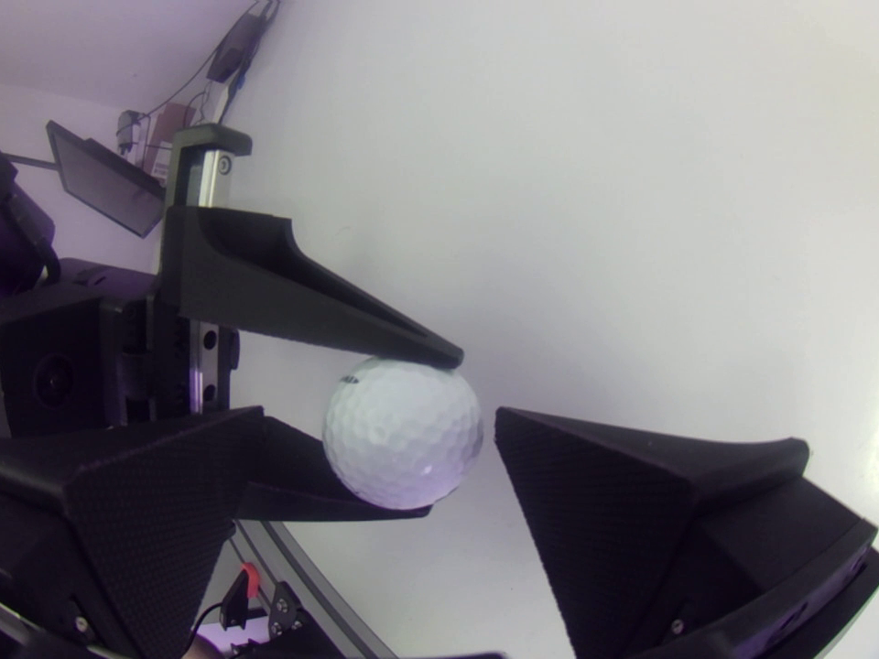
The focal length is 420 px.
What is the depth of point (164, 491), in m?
0.060
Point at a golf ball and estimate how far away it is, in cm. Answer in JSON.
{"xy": [401, 430], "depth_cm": 9.5}
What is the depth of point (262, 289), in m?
0.105
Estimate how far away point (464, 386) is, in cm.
10.6
